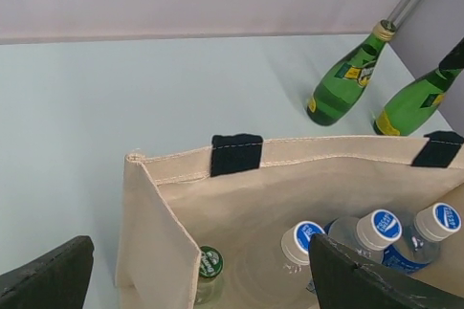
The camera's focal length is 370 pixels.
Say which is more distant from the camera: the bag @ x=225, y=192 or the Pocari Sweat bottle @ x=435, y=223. The Pocari Sweat bottle.
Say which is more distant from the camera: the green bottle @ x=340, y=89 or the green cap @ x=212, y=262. The green bottle.
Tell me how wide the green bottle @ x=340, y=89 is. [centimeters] 5.6 centimeters.
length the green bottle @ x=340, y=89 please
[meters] 0.186 meters.
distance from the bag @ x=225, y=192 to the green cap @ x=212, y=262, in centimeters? 5.7 centimeters.
